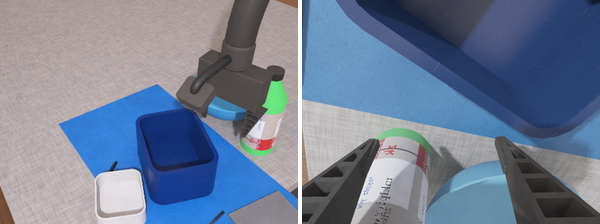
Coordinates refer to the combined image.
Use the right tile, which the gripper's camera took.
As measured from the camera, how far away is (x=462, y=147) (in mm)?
230

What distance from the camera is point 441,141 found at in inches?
8.87

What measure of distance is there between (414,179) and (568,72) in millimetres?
140

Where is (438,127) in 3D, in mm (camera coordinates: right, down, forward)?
(-13, 16, 216)

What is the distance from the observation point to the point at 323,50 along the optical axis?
0.174 meters

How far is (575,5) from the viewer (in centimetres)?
15.9

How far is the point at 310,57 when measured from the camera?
0.177m

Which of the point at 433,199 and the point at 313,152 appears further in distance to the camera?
the point at 313,152

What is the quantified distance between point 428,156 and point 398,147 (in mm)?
37

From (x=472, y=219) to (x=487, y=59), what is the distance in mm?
212

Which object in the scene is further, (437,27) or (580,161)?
(580,161)

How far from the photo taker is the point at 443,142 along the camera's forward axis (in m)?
0.226

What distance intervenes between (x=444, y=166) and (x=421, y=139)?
0.170 feet

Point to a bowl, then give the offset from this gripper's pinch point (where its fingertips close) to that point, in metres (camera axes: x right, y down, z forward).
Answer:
(474, 198), offset (0.040, 0.092, 0.130)

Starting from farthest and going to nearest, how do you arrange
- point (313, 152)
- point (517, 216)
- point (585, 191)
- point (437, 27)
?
1. point (585, 191)
2. point (313, 152)
3. point (437, 27)
4. point (517, 216)

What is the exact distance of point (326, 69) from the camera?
0.599 feet

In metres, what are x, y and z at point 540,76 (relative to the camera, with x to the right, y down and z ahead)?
(0.073, -0.029, 0.168)

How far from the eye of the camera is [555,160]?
243mm
